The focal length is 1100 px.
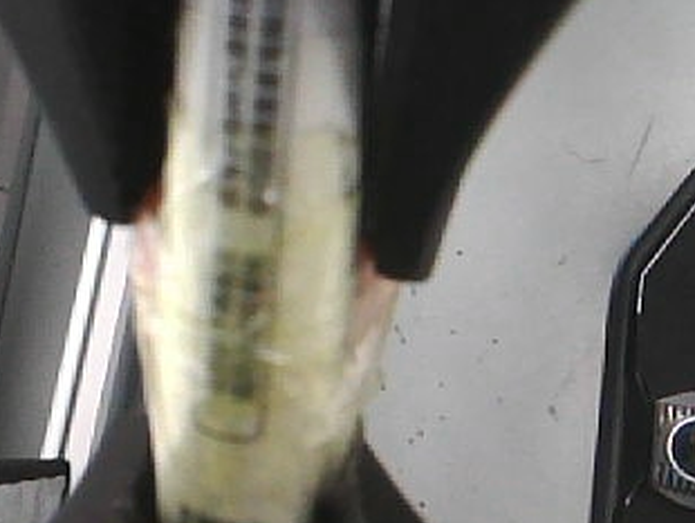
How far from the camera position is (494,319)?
1.06 meters

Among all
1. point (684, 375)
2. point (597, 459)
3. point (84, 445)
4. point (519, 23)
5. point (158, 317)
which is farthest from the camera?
point (597, 459)

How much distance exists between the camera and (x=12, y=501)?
0.59 meters

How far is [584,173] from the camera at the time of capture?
1.07m

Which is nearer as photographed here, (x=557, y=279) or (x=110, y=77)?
(x=110, y=77)

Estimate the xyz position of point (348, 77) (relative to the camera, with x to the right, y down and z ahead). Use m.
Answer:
(0.000, -0.012, 0.074)

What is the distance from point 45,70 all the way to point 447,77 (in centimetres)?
3.0

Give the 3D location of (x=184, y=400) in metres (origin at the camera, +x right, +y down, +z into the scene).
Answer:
(-0.013, 0.011, 0.085)

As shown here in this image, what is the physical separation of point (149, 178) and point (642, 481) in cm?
87.9

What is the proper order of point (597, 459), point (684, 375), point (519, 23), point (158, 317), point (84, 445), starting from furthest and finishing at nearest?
point (597, 459) → point (684, 375) → point (84, 445) → point (158, 317) → point (519, 23)

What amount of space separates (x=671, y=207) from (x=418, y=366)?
27.0 centimetres

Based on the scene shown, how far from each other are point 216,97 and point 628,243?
39.87 inches

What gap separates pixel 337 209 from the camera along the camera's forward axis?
0.08 meters

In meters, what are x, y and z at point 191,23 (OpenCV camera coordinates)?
(-0.010, -0.016, 0.073)

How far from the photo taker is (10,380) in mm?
1103

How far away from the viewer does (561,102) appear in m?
1.08

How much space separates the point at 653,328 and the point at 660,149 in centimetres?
20.7

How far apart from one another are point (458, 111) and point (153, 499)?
4.4 cm

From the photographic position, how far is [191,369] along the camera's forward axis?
0.08 meters

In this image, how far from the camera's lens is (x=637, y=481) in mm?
919

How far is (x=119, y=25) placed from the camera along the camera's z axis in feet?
0.25

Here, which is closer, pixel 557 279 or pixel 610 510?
pixel 610 510
